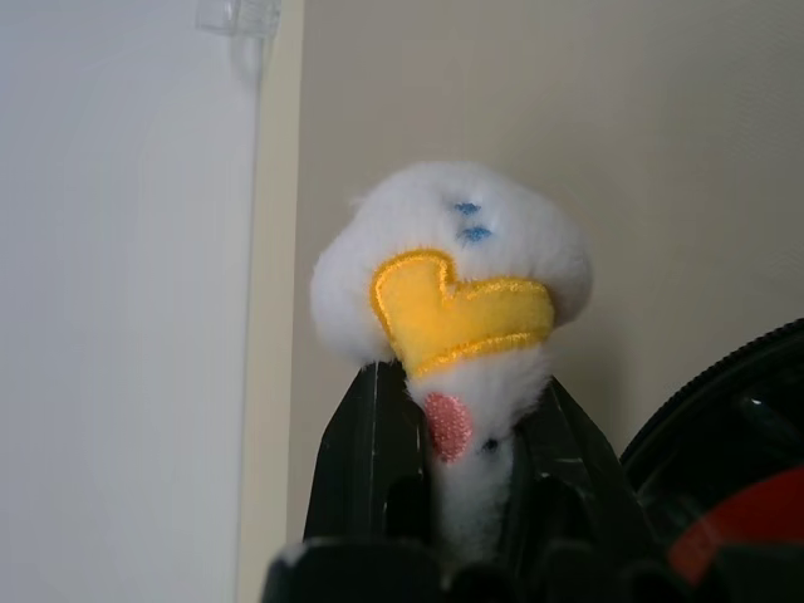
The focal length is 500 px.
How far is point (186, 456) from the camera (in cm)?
62.1
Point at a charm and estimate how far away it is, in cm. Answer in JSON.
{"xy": [455, 283], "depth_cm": 6.7}
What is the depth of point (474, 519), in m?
0.064
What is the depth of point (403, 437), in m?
0.061
